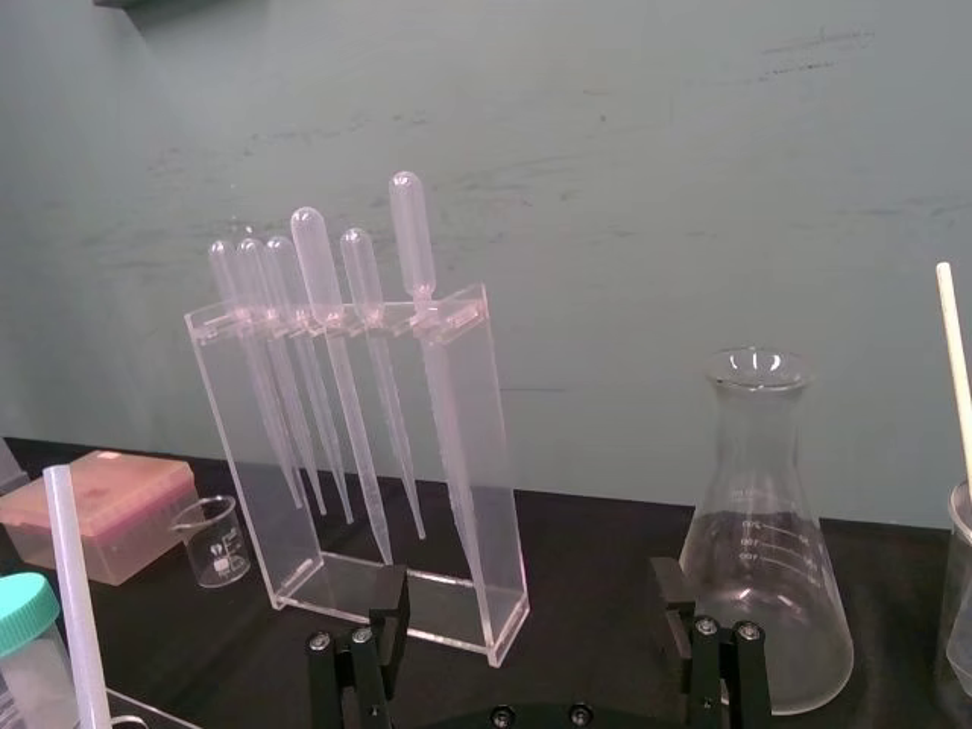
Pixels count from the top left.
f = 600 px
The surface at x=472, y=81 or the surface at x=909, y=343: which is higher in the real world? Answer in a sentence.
It's the surface at x=472, y=81.
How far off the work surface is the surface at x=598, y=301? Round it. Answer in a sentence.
Its height is 3 inches.
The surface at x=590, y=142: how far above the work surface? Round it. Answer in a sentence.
It's 9 inches up.
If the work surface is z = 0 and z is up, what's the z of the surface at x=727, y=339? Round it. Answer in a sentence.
Its height is 1 inch.
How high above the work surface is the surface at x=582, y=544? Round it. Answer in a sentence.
It's 0 inches up.
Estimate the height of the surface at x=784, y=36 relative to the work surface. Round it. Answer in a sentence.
It's 12 inches up.
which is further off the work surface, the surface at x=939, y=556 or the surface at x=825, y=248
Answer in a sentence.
The surface at x=825, y=248 is higher.
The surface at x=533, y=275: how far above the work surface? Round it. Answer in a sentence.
Its height is 4 inches.
